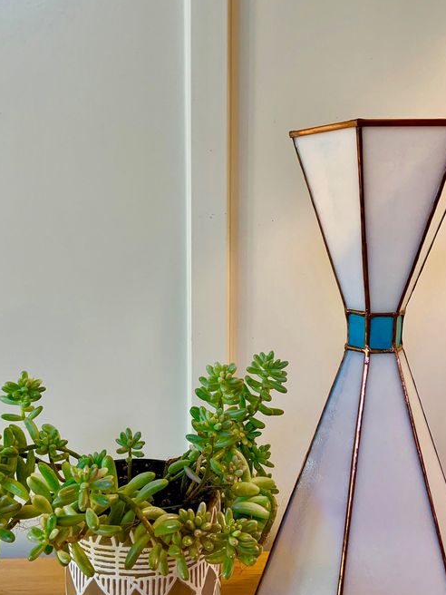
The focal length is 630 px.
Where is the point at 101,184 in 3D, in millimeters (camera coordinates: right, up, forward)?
(-142, 132, 737)

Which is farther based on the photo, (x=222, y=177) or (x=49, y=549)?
(x=222, y=177)

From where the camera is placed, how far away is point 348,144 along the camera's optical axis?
51cm

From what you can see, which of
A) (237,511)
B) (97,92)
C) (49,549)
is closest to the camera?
(49,549)

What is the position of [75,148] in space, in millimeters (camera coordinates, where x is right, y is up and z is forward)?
(-172, 173, 733)

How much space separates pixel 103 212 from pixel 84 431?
10.4 inches

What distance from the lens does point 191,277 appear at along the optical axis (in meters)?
0.74

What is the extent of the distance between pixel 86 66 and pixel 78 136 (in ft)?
0.26

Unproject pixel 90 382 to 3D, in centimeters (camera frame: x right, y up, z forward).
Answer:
(-16, -10, 75)

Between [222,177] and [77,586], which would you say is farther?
[222,177]

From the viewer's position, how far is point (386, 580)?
51 cm

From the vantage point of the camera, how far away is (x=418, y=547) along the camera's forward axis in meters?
0.51

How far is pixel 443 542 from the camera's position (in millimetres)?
519

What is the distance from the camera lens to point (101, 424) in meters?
0.76

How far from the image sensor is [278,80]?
2.43 feet

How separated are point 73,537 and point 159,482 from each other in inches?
2.9

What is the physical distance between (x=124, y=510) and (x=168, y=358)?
30 centimetres

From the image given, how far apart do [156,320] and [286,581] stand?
1.08ft

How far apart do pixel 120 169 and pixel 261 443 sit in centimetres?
37

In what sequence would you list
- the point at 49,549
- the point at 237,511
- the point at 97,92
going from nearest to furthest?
the point at 49,549, the point at 237,511, the point at 97,92

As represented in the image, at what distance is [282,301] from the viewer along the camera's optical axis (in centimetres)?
76

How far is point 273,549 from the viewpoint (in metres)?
0.58

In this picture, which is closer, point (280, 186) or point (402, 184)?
point (402, 184)
